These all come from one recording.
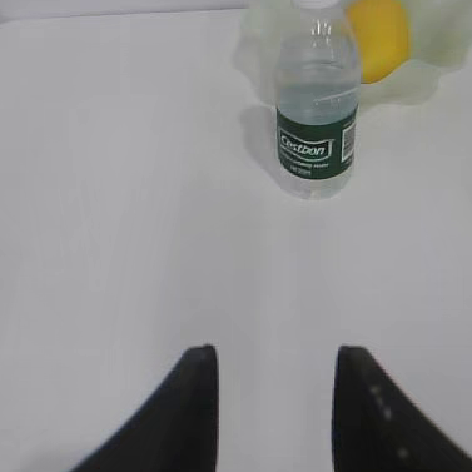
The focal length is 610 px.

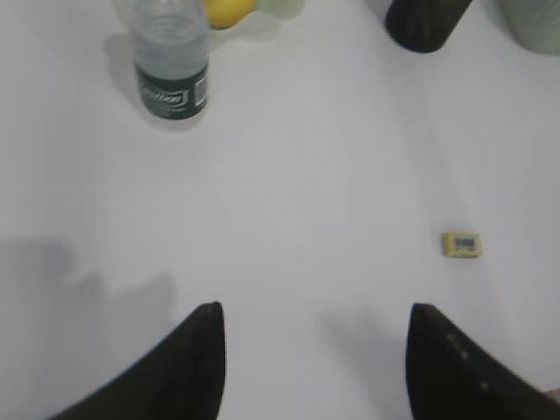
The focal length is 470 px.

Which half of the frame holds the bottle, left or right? left
